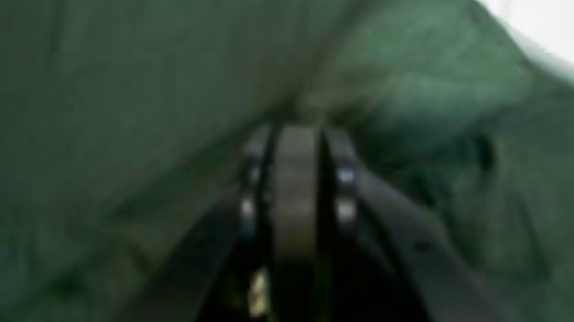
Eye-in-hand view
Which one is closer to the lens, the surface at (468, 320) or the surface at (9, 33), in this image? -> The surface at (468, 320).
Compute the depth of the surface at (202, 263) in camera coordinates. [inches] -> ~3.1 inches.
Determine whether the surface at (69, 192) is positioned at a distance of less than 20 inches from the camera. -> Yes.
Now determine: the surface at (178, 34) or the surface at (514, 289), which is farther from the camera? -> The surface at (178, 34).
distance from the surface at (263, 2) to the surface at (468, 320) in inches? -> ~8.6 inches.
